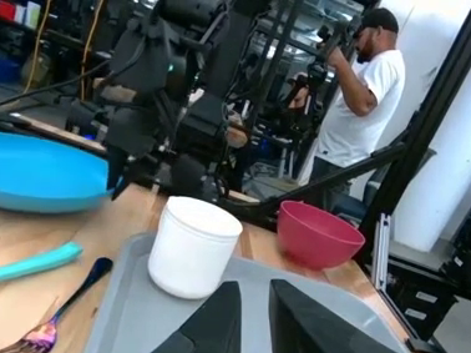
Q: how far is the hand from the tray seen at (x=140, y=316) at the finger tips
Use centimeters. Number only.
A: 30.6
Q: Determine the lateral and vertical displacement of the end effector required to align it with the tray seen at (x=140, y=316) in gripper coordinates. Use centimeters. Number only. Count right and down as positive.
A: (-9.2, 16.0)
